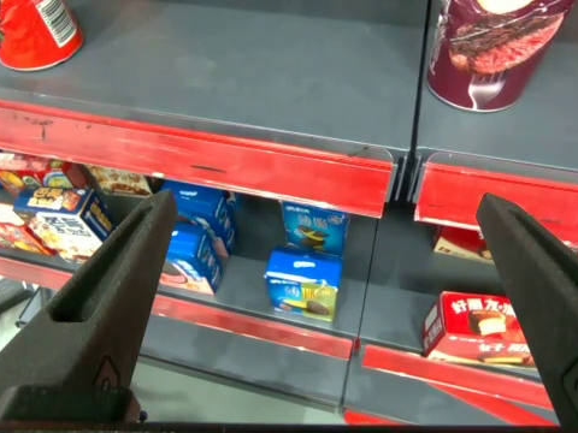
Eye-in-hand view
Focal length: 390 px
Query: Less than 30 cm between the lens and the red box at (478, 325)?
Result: no
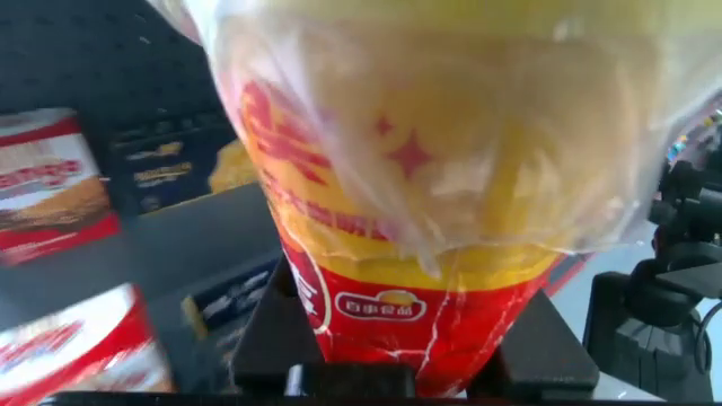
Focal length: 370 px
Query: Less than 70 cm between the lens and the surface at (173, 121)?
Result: yes
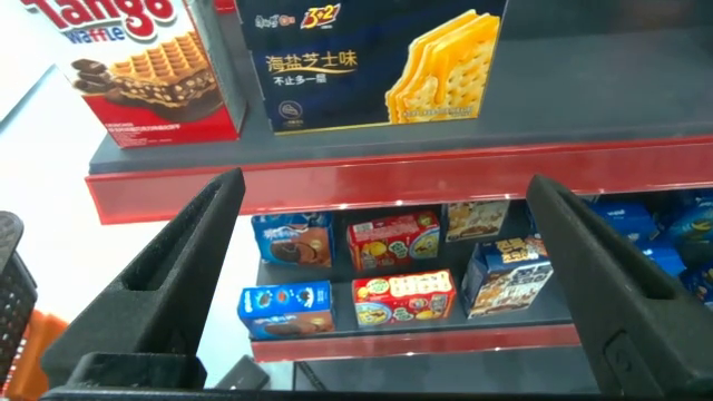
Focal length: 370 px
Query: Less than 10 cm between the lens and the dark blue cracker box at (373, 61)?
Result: no
